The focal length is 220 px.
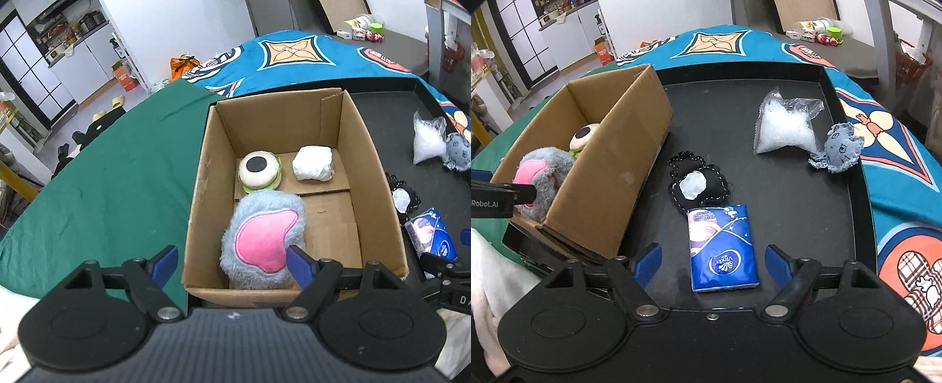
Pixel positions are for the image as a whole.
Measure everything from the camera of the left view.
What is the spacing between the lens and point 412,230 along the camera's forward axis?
0.599ft

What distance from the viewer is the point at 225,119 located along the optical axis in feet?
0.834

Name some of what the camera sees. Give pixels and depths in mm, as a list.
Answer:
- green cloth [102,177]: 425 mm
- cardboard box [202,189]: 184 mm
- burger plush [259,172]: 247 mm

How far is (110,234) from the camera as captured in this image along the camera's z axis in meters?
0.332

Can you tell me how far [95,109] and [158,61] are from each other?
1.155m

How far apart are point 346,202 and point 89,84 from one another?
9.313ft

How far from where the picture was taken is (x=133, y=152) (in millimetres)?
430

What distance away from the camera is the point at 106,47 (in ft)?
5.624

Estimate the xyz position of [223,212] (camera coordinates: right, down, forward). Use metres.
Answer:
(-0.010, 0.017, 0.228)

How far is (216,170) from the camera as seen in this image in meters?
0.223

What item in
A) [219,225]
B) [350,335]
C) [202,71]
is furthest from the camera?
[202,71]

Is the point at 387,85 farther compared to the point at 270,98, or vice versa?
the point at 387,85

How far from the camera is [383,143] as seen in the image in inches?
10.36

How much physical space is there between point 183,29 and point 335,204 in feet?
5.083

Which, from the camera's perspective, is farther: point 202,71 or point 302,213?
point 202,71

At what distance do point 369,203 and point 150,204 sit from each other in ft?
1.005

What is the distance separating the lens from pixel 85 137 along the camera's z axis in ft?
3.513

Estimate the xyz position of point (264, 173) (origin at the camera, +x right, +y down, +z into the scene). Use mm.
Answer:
(35, -25, 244)
